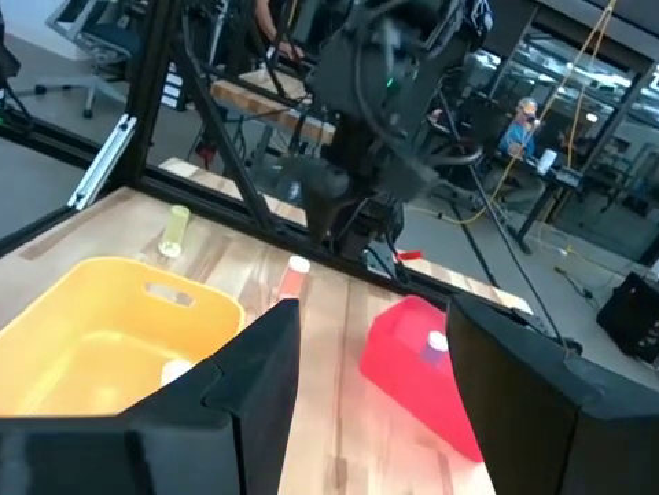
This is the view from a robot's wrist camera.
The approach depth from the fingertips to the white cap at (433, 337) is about 36 cm.
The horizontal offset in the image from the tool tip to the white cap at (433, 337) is 10 cm to the right.
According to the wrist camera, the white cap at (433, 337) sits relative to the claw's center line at 23 cm down.
